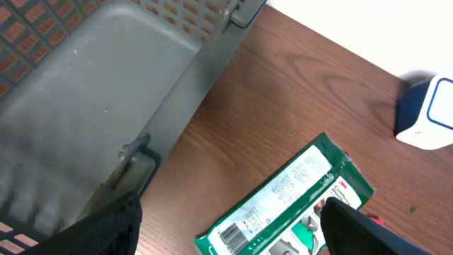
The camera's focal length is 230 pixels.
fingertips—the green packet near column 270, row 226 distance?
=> Approximately 29.4 centimetres.
